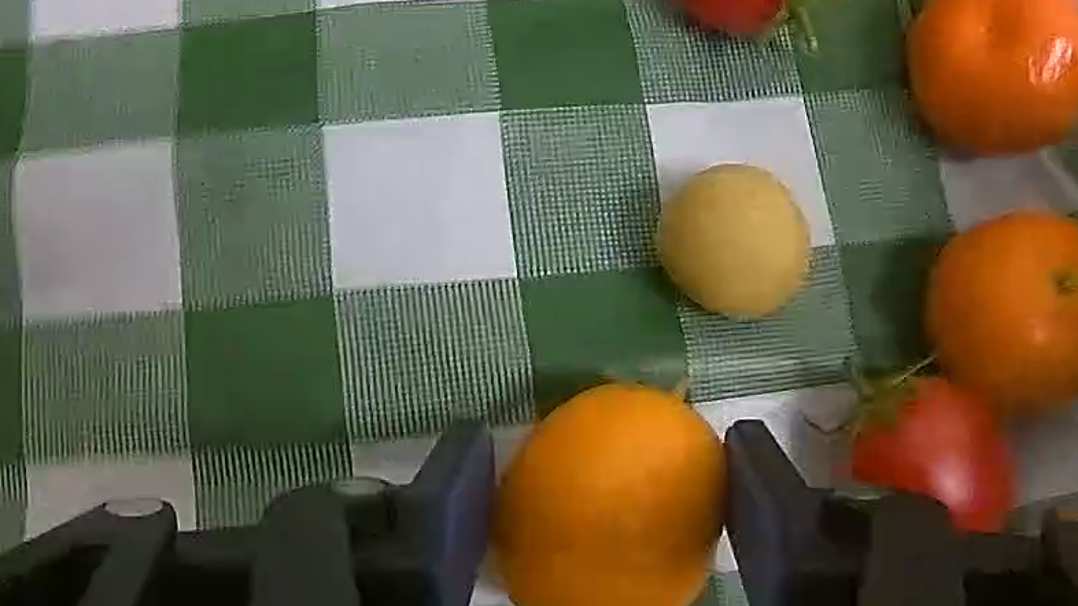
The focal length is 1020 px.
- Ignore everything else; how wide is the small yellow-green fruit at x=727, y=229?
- Close to 27 mm.
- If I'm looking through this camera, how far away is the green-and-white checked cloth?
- I'd estimate 178 mm.
